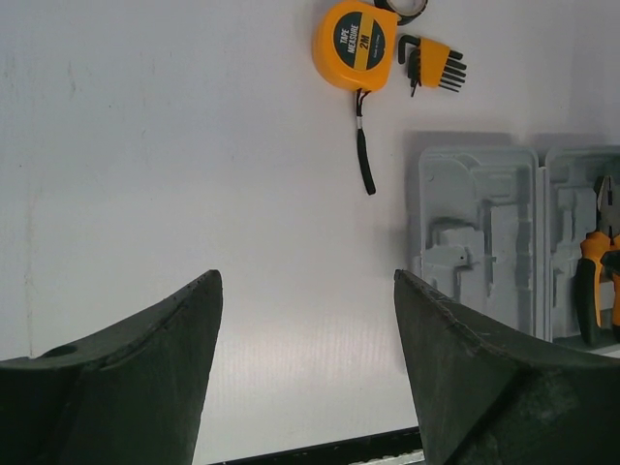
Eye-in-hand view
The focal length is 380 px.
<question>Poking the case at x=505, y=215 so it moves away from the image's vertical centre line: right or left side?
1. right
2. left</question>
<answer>2</answer>
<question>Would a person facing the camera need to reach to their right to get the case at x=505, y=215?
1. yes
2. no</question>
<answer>2</answer>
